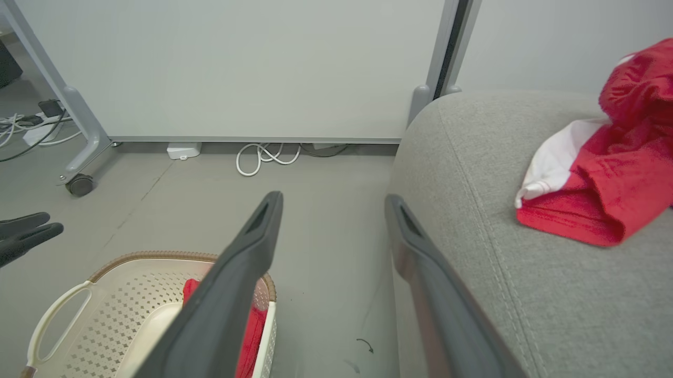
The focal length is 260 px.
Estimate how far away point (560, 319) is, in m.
0.148
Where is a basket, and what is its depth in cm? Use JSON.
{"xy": [105, 294], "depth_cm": 37.9}
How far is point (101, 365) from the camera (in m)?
0.366
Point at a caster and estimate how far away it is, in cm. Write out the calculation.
Location: (79, 184)
Edge pixels: (71, 193), (91, 176)
Size in the image = sqrt((91 - 71)^2 + (193 - 176)^2) = 26 px
Physical size: about 6.6 cm
Distance = focal length * physical size / size in the image = 260 * 6.6 / 26 = 66.0 cm
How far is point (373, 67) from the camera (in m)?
0.612
